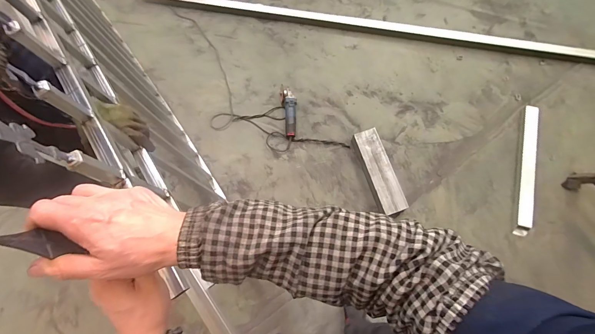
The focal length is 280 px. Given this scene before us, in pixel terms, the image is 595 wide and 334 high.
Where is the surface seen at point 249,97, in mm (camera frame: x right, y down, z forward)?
(-266, -384, 1555)

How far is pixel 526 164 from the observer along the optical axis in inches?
53.53

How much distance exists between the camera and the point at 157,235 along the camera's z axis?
27.8cm

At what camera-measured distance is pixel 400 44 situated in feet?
5.138

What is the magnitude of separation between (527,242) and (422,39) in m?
1.153

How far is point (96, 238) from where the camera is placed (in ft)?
0.852

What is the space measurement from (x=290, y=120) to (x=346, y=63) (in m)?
0.480

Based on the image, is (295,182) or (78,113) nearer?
(78,113)

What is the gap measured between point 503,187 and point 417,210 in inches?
17.08

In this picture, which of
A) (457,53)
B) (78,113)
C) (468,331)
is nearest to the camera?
(468,331)

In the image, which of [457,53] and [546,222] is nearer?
[546,222]

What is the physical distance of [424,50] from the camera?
1.593 meters

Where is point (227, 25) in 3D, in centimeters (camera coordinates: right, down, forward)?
(-40.9, -82.9, 165.6)

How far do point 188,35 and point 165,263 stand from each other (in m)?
1.728

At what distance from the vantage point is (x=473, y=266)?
0.860 ft

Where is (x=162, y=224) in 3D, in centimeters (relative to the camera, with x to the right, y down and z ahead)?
(-13.6, 5.8, 28.4)

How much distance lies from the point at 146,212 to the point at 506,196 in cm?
157.6

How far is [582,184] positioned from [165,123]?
1940mm

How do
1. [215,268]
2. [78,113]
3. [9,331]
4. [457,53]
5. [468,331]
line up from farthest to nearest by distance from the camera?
[457,53] > [9,331] > [78,113] > [215,268] > [468,331]

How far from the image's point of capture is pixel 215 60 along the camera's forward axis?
5.357 ft

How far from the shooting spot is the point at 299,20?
1.683 m

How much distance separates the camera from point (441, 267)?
0.253 meters

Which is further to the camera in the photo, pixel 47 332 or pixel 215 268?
pixel 47 332
